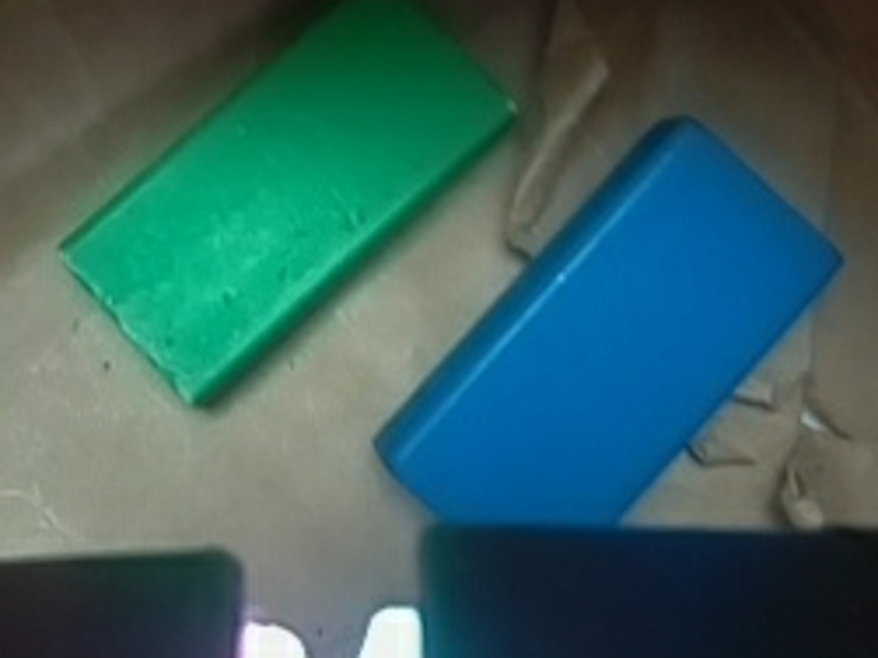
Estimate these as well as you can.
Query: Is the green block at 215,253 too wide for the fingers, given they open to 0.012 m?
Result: Yes
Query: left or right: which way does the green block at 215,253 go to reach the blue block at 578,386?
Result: Right
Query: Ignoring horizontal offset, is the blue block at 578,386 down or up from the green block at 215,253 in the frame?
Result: Down
